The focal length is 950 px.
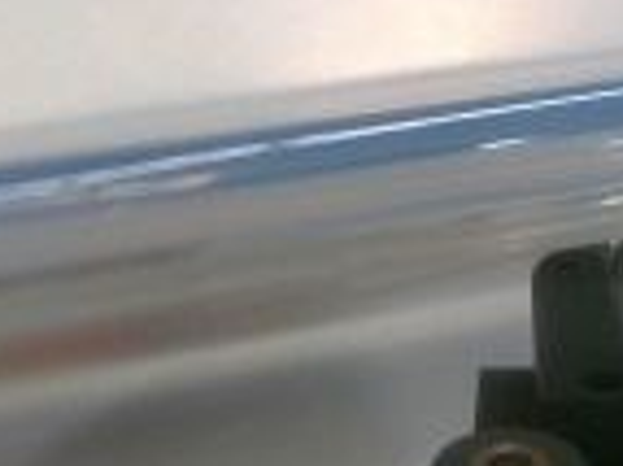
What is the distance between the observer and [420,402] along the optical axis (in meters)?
0.13

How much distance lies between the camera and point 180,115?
15.0cm

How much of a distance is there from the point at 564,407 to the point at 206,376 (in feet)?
0.22

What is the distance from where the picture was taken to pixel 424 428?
0.436 ft

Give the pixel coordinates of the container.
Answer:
(281, 102)

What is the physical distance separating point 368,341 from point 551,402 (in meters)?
0.06

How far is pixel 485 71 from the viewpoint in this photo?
0.15 m

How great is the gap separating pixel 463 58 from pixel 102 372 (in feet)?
0.23

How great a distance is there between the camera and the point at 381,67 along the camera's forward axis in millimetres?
151

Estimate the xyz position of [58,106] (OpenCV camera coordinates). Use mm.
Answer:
(-35, -17, 151)

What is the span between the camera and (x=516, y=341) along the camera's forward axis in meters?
0.13

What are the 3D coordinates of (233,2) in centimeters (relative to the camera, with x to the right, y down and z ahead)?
(-1.1, -3.5, 15.6)

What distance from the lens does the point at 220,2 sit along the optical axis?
156 mm

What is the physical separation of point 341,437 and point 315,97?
5.2 centimetres

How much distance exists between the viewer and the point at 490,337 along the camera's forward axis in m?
0.13
